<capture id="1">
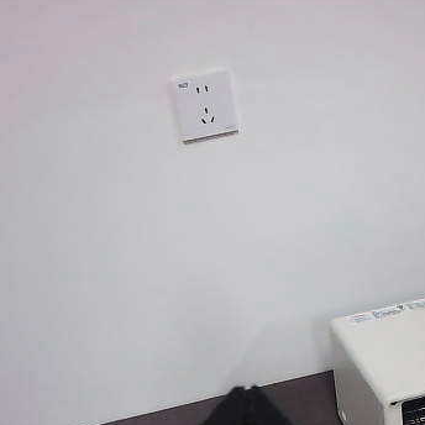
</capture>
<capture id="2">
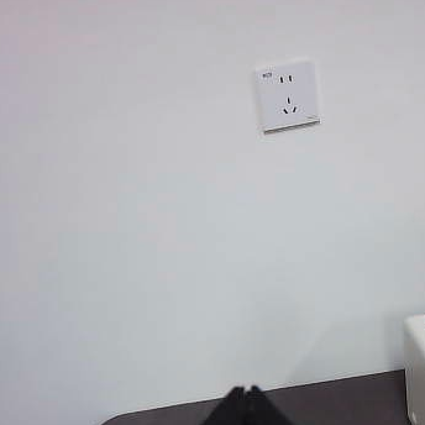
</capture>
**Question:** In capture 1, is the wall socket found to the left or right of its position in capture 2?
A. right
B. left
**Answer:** B.

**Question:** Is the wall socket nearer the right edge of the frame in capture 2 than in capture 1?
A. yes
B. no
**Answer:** A.

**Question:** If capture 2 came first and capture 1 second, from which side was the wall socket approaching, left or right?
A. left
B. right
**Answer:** B.

